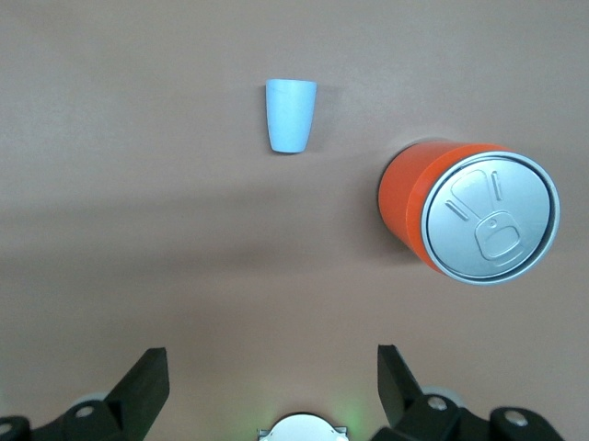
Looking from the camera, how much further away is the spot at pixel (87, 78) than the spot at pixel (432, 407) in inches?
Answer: 18.9 in
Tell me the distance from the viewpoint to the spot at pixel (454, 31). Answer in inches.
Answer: 21.8 in
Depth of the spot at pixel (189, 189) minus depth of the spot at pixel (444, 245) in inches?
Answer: 7.9 in
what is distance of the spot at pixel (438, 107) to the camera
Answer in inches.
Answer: 22.9 in
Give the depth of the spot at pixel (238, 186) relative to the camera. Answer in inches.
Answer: 24.4 in
